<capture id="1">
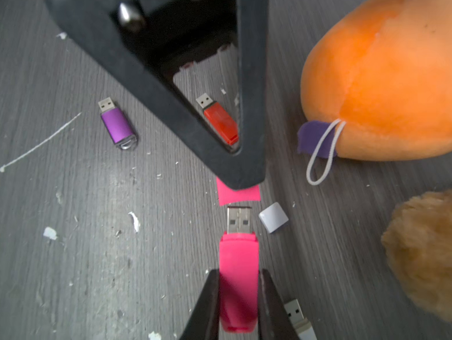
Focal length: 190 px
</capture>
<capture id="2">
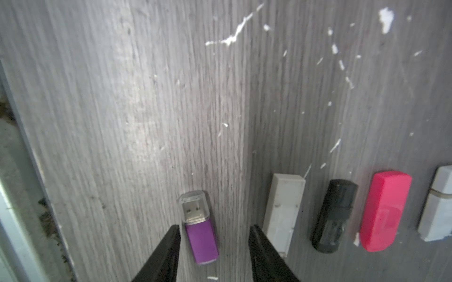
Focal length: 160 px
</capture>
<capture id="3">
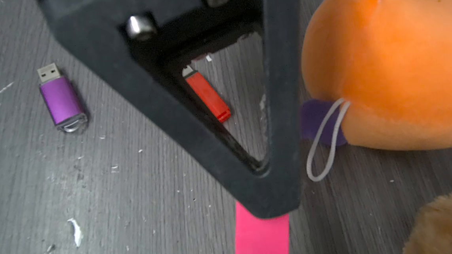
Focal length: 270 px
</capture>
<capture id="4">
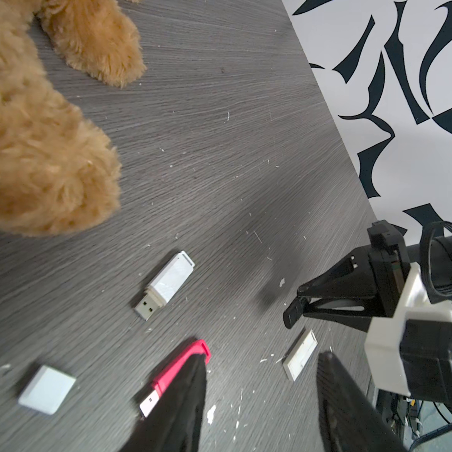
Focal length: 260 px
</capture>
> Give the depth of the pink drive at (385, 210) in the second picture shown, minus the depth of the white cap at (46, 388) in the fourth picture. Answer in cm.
-2.8cm
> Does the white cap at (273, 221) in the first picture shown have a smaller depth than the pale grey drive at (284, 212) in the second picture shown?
no
